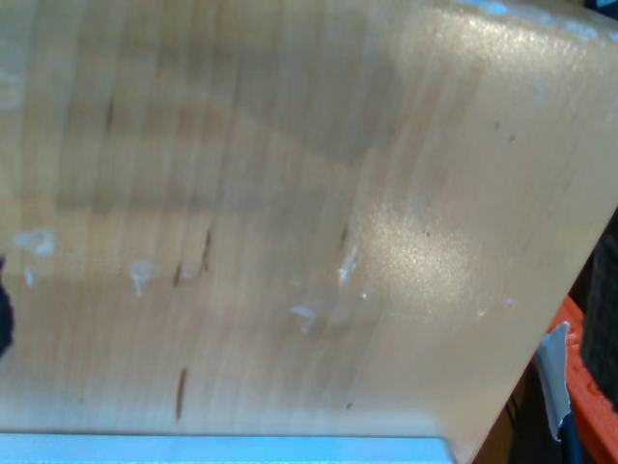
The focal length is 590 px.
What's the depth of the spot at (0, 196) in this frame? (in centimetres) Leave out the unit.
9.7
